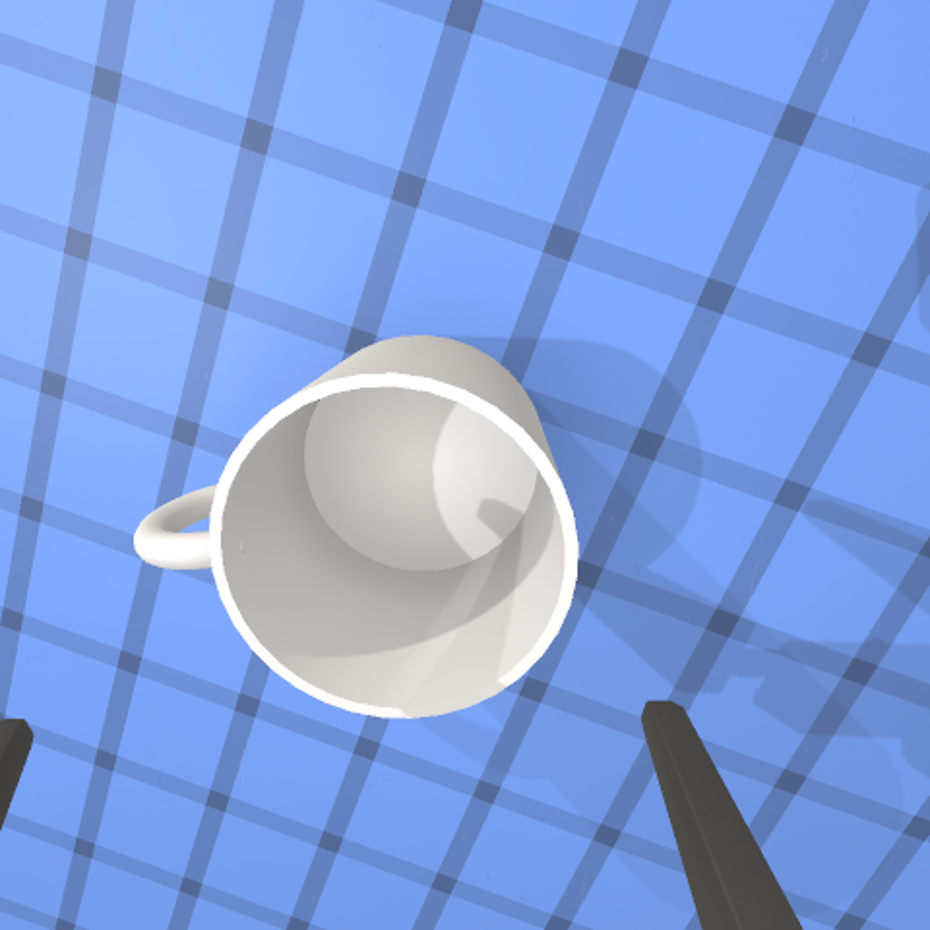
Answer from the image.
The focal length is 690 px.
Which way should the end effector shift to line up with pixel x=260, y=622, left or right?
Left
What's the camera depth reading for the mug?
About 25.3 centimetres
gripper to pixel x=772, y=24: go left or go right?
Right
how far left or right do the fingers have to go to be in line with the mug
Right 1.0 centimetres
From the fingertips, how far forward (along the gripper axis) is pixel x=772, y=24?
About 16.6 centimetres
